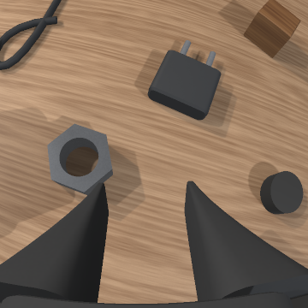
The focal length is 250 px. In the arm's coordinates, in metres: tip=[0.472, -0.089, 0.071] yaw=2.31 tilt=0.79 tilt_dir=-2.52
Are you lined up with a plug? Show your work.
Plug: at (186, 83)
Where the gripper would land, going straight down: (135, 206)
Offset right in the picture ≈ 0.029 m
Offset up in the picture ≈ 0.071 m
Picture right, in the arm's axes = (cos(yaw), sin(yaw)) = (cos(2.31), sin(2.31)) = (-0.674, 0.739)
Picture up, in the arm's axes = (-sin(yaw), cos(yaw)) = (-0.739, -0.674)
Move = offset right · picture right + offset up · picture up = 0.029 · (-0.674, 0.739) + 0.071 · (-0.739, -0.674) = (-0.072, -0.026) m
Goal = tip + move = (0.472, -0.089) + (-0.072, -0.026) = (0.400, -0.115) m
Length of the move = √((-0.072)² + (-0.026)²) = 0.077 m
Lined up (within 0.02 m)? 0.077 ≥ 0.02, so no
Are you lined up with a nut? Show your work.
Nut: at (67, 146)
Where the gripper would land, going straight down: (135, 206)
Offset right in the picture ≈ -0.038 m
Offset up in the picture ≈ 0.032 m
Picture right, in the arm's axes = (cos(yaw), sin(yaw)) = (cos(2.31), sin(2.31)) = (-0.674, 0.739)
Picture up, in the arm's axes = (-sin(yaw), cos(yaw)) = (-0.739, -0.674)
Move = offset right · picture right + offset up · picture up = -0.038 · (-0.674, 0.739) + 0.032 · (-0.739, -0.674) = (0.002, -0.050) m
Goal = tip + move = (0.472, -0.089) + (0.002, -0.050) = (0.474, -0.139) m
Length of the move = √(0.002² + (-0.050)²) = 0.050 m
Lined up (within 0.02 m)? 0.050 ≥ 0.02, so no
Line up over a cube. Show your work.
Cube: at (272, 27)
Where the gripper would land, going straight down: (135, 206)
Offset right in the picture ≈ 0.100 m
Offset up in the picture ≈ 0.121 m
Picture right, in the arm's axes = (cos(yaw), sin(yaw)) = (cos(2.31), sin(2.31)) = (-0.674, 0.739)
Picture up, in the arm's axes = (-sin(yaw), cos(yaw)) = (-0.739, -0.674)
Move = offset right · picture right + offset up · picture up = 0.100 · (-0.674, 0.739) + 0.121 · (-0.739, -0.674) = (-0.157, -0.008) m
Goal = tip + move = (0.472, -0.089) + (-0.157, -0.008) = (0.315, -0.097) m
Length of the move = √((-0.157)² + (-0.008)²) = 0.157 m
Lined up to begin with (within 0.02 m)? 0.157 ≥ 0.02, so no
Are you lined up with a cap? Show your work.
Cap: at (281, 192)
Where the gripper would land, going straight down: (135, 206)
Offset right in the picture ≈ 0.087 m
Offset up in the picture ≈ 0.003 m
Picture right, in the arm's axes = (cos(yaw), sin(yaw)) = (cos(2.31), sin(2.31)) = (-0.674, 0.739)
Picture up, in the arm's axes = (-sin(yaw), cos(yaw)) = (-0.739, -0.674)
Move = offset right · picture right + offset up · picture up = 0.087 · (-0.674, 0.739) + 0.003 · (-0.739, -0.674) = (-0.061, 0.062) m
Goal = tip + move = (0.472, -0.089) + (-0.061, 0.062) = (0.411, -0.027) m
Length of the move = √((-0.061)² + 0.062²) = 0.087 m
Lined up (within 0.02 m)? 0.087 ≥ 0.02, so no
